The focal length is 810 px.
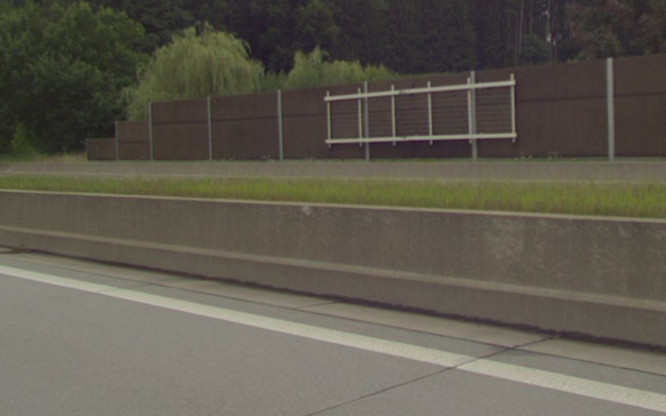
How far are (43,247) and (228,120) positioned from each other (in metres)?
30.1

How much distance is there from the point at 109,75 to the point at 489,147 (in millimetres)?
44936

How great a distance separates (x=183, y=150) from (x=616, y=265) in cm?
4180

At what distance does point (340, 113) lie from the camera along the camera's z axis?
121 feet

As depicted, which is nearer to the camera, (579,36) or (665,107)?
(665,107)

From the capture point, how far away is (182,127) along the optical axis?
46525mm

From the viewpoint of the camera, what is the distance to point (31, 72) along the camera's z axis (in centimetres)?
6691

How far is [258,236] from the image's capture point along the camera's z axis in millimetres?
9645

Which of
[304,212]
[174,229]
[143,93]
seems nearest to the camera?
[304,212]

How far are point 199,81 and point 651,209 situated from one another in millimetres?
57390

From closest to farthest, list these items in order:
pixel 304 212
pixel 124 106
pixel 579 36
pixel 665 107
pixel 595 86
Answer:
1. pixel 304 212
2. pixel 665 107
3. pixel 595 86
4. pixel 579 36
5. pixel 124 106

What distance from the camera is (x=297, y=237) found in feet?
30.0

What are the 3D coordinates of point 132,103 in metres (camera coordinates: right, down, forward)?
(-14.78, -7.65, 61.90)

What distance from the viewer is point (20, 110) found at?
7236cm

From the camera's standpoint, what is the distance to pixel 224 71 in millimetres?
60558

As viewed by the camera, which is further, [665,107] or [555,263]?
[665,107]

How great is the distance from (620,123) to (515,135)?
164 inches

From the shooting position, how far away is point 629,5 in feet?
101

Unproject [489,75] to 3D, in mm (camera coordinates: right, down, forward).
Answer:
(6104, -4994, 30752)

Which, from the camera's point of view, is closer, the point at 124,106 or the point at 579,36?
the point at 579,36

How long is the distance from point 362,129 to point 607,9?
11933 mm

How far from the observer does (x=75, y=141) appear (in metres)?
67.5

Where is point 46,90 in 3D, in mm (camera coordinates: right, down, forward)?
(-22415, -9147, 66180)
